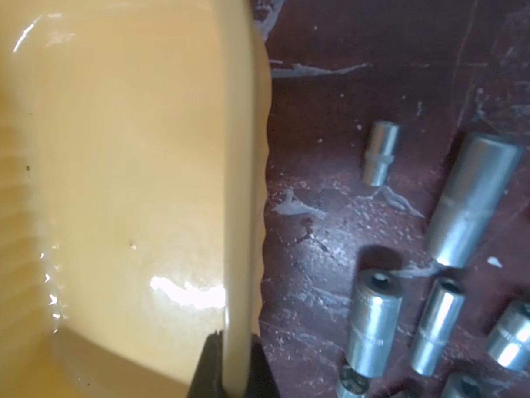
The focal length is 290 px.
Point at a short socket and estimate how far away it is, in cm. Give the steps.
Location: (378, 290)
Endpoints: (365, 376), (381, 270)
Span in the image = √((381 - 365)² + (376 - 270)²) = 107 px
Real span ≈ 5.1 cm
Distance from the camera = focal length × real span / span in the image = 290 × 5.1 / 107 = 13.8 cm
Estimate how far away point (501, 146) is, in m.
0.099
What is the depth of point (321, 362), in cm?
17.7
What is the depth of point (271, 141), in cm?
14.3
